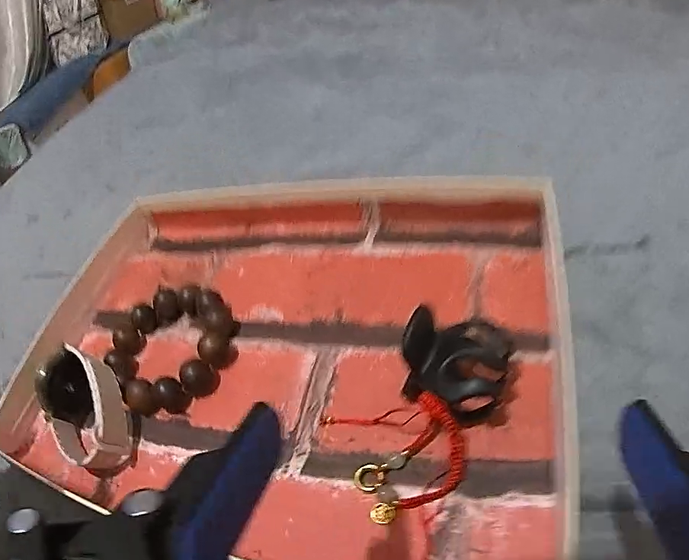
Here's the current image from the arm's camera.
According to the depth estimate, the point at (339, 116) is 475 millimeters from the camera.
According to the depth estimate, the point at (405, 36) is 649 millimeters from the camera.
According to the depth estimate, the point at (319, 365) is 254 millimeters from the camera.
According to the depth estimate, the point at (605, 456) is 178 millimeters from the camera.
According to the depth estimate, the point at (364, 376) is 241 millimeters from the camera.
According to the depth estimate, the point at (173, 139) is 549 millimeters from the camera.
